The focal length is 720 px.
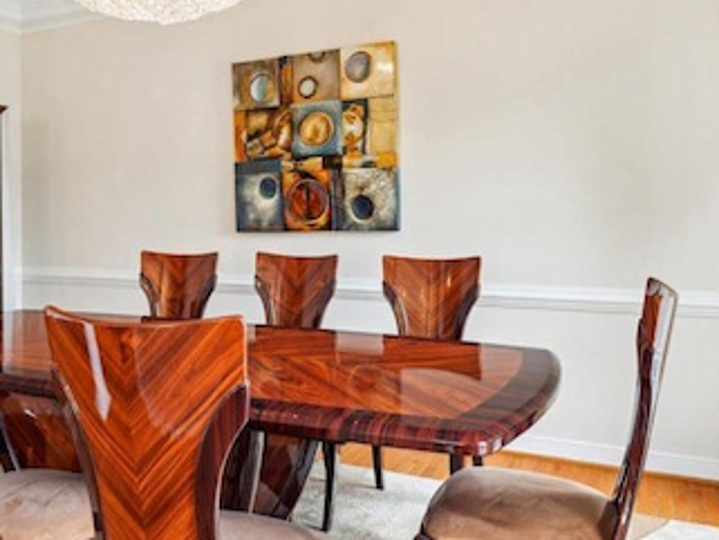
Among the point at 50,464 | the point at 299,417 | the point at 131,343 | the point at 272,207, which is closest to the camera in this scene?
the point at 131,343

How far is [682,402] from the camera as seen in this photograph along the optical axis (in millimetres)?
3378

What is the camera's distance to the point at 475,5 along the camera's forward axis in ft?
11.6

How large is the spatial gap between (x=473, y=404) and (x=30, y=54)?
4.31 metres

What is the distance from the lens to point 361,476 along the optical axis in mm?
3268

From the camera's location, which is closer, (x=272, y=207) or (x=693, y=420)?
(x=693, y=420)

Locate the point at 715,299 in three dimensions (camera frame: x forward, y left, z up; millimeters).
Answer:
(3262, -1508, -113)

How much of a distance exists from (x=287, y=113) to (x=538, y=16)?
4.48 feet

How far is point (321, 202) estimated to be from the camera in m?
3.85

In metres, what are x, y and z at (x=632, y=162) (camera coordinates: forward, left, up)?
(3.32, -1.21, 0.49)

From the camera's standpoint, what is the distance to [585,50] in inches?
132

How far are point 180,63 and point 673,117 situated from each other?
2684 millimetres

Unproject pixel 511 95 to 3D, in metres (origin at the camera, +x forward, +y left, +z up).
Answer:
(3.49, -0.72, 0.85)

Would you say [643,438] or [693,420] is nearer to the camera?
[643,438]

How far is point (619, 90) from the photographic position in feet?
10.9

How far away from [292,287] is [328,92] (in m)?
1.26

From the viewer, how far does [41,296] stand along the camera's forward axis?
477 centimetres

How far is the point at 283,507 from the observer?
8.05ft

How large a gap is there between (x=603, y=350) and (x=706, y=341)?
1.37 ft

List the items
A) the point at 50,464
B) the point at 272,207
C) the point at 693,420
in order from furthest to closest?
1. the point at 272,207
2. the point at 693,420
3. the point at 50,464

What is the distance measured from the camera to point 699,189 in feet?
10.6

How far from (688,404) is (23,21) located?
14.9 ft

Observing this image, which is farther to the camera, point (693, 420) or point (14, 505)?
point (693, 420)
